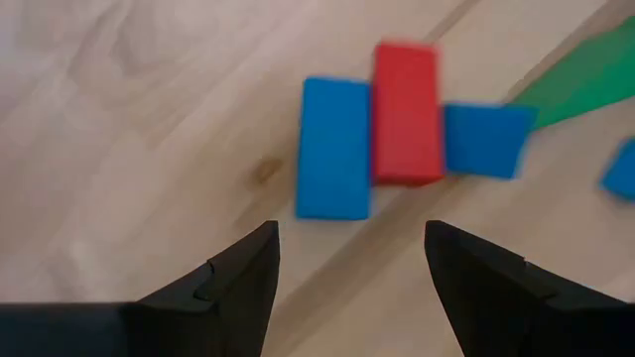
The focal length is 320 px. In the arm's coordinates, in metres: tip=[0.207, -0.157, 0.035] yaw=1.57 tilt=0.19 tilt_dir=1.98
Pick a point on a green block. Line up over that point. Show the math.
Green block: pixel (587, 82)
Spot straight below the gripper: (339, 219)
Error right in the picture ≈ 0.108 m
Error up in the picture ≈ 0.052 m
Picture right, in the arm's axes = (cos(yaw), sin(yaw)) = (cos(1.57), sin(1.57)) = (0.001, 1.000)
Picture up, in the arm's axes = (-sin(yaw), cos(yaw)) = (-1.000, 0.001)
Move = error right × picture right + error up × picture up = 0.108 × (0.001, 1.000) + 0.052 × (-1.000, 0.001) = (-0.052, 0.108) m
Target = tip + move = (0.207, -0.157) + (-0.052, 0.108) = (0.155, -0.049) m
Distance to move = √((-0.052)² + 0.108²) = 0.120 m
Lined up before the move (within 0.02 m)? 0.120 ≥ 0.02, so no
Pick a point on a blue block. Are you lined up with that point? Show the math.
Blue block: pixel (333, 160)
Spot straight below the gripper: (339, 219)
Error right in the picture ≈ -0.001 m
Error up in the picture ≈ 0.022 m
Picture right, in the arm's axes = (cos(yaw), sin(yaw)) = (cos(1.57), sin(1.57)) = (0.001, 1.000)
Picture up, in the arm's axes = (-sin(yaw), cos(yaw)) = (-1.000, 0.001)
Move = error right × picture right + error up × picture up = -0.001 × (0.001, 1.000) + 0.022 × (-1.000, 0.001) = (-0.022, -0.001) m
Target = tip + move = (0.207, -0.157) + (-0.022, -0.001) = (0.185, -0.158) m
Distance to move = √((-0.022)² + (-0.001)²) = 0.022 m
Lined up (within 0.02 m)? 0.022 ≥ 0.02, so no
